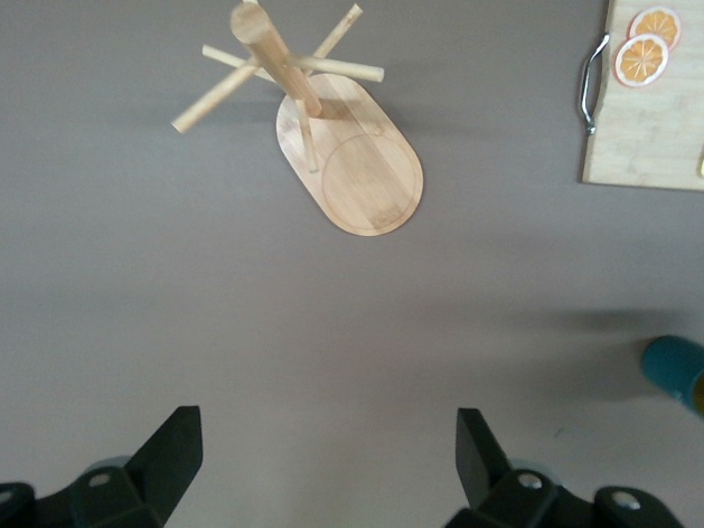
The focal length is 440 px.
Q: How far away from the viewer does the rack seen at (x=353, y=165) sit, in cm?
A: About 55.7 centimeters
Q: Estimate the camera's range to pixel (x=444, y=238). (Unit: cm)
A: About 57.6 centimeters
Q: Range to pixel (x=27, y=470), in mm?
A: About 662 millimeters
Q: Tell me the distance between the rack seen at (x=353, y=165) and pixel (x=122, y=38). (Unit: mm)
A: About 334 millimeters
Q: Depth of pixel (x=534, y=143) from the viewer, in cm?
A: About 55.2 centimeters
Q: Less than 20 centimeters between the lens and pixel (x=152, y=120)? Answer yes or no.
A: No
